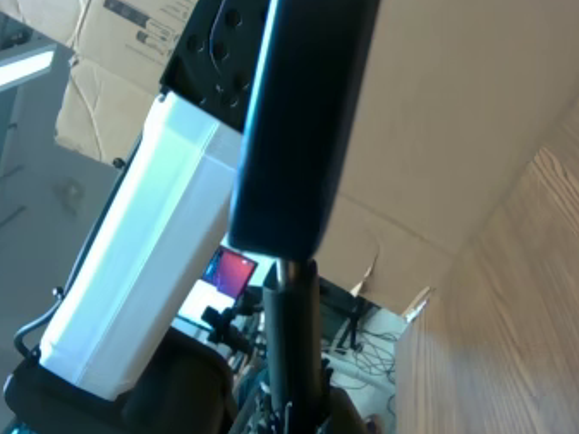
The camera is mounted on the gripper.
farther item, point (117, 410) vs point (554, 31): Point (554, 31).
point (219, 208) depth value: 0.250 meters.
closest between point (18, 405) and point (526, 412): Point (18, 405).
point (383, 357) depth estimate: 3.835 meters.
point (492, 299) distance from lens: 0.720 meters.
